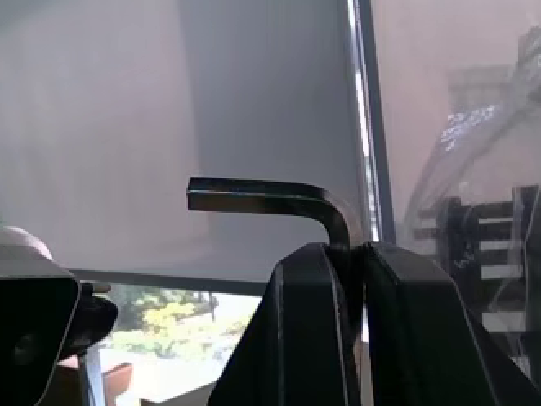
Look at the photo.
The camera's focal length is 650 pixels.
[INFO] farther from camera (point [510, 18] vs point [486, 239]): point [510, 18]
[INFO] camera range to the loose hex key @ [281, 197] (inches): 4.4
[INFO] camera depth of point [283, 362] (inches): 2.6
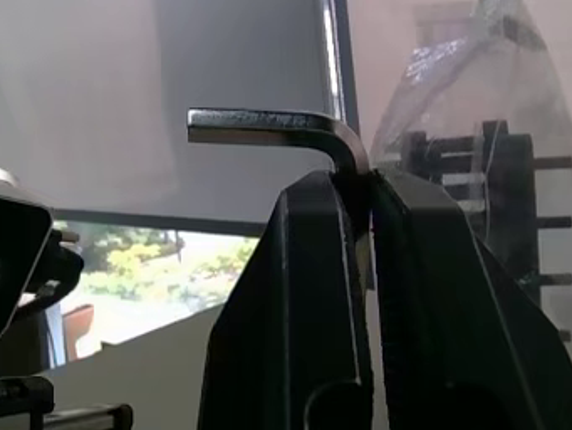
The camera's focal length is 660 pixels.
[INFO] farther from camera (the loose hex key @ [279, 131] vs point [433, 314]): loose hex key @ [279, 131]
[INFO] camera range to point [234, 298] (inches): 3.0
[INFO] camera depth of point [442, 293] (inches): 2.7
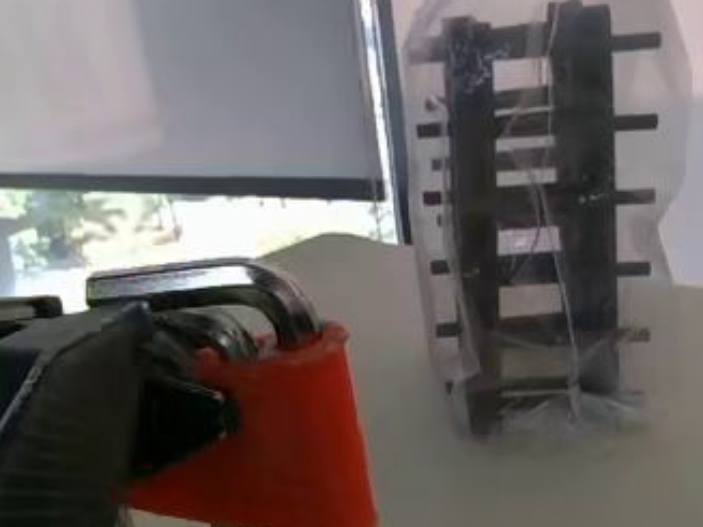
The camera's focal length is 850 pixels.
[INFO] farther from camera (the hex key holder @ [263, 435] vs point [577, 254]): point [577, 254]
[INFO] camera range to point [61, 446] (inches): 2.9
[INFO] camera depth of point [138, 366] (inches): 4.0
